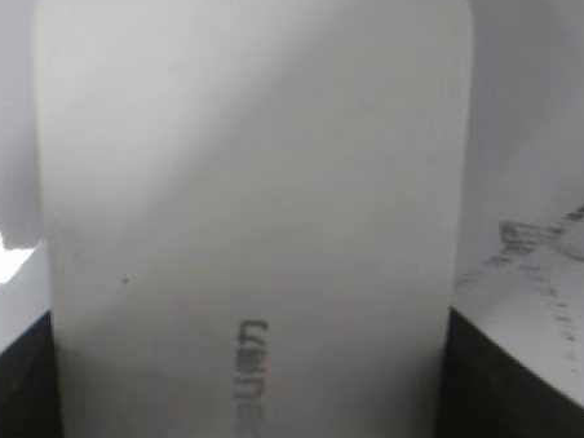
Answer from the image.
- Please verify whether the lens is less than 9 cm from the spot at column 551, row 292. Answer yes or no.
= no
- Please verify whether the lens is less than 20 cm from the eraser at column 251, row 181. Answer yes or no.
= yes
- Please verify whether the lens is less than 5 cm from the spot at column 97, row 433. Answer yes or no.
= no
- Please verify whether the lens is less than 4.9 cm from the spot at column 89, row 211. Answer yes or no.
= no
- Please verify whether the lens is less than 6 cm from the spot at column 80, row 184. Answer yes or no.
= no
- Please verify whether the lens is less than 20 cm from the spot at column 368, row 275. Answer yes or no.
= yes
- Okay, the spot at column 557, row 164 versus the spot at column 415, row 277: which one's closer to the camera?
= spot at column 415, row 277
